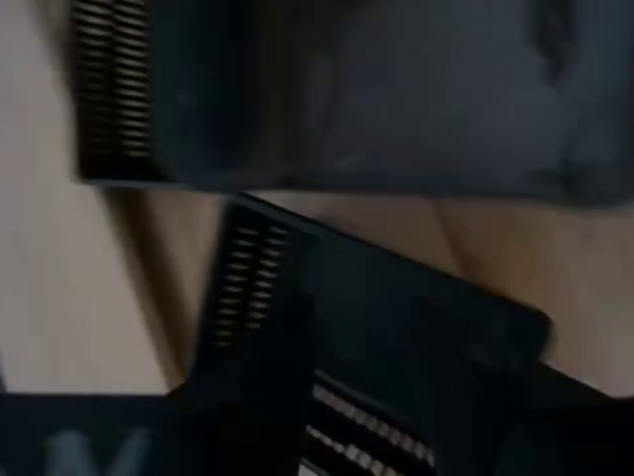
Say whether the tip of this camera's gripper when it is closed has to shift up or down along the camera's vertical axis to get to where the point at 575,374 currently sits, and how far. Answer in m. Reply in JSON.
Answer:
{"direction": "down", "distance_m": 0.045}

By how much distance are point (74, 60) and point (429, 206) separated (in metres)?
0.242

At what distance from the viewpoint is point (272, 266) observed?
0.854ft

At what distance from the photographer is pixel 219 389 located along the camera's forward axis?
2.31 inches

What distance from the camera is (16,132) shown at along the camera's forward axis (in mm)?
331

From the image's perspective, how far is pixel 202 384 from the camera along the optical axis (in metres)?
0.062

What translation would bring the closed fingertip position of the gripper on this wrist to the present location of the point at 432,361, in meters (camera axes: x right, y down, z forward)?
(0.011, 0.005, -0.023)

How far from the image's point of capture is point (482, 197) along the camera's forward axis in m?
0.211

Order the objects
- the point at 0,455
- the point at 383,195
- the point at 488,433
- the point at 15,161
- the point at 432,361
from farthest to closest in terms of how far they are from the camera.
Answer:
the point at 15,161 → the point at 383,195 → the point at 432,361 → the point at 488,433 → the point at 0,455

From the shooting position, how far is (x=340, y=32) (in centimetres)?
23.7

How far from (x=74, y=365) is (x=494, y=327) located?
0.304 metres

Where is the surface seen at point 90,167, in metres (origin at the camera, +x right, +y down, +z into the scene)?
(-0.149, -0.047, 0.284)

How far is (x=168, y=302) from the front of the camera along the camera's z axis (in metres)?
0.317

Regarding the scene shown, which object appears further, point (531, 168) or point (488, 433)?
point (531, 168)

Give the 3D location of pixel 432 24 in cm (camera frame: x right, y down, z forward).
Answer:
(5.9, -10.8, 21.5)

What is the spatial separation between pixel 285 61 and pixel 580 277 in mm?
193

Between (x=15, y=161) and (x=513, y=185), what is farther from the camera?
(x=15, y=161)

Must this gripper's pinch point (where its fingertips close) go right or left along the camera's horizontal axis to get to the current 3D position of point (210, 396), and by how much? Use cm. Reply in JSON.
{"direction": "left", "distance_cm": 2.7}

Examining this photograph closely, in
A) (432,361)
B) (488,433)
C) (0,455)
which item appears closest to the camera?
(0,455)

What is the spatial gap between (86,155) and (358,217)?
18.4 centimetres

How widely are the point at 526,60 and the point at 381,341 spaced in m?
0.162

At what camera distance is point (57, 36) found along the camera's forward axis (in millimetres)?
300

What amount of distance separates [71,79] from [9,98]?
0.087 metres

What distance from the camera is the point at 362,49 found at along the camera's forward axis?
0.232 metres

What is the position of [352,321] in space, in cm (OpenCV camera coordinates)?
(2.1, 5.0, 25.3)

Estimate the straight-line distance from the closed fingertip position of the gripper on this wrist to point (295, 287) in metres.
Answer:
0.162

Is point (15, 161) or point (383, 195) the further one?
point (15, 161)
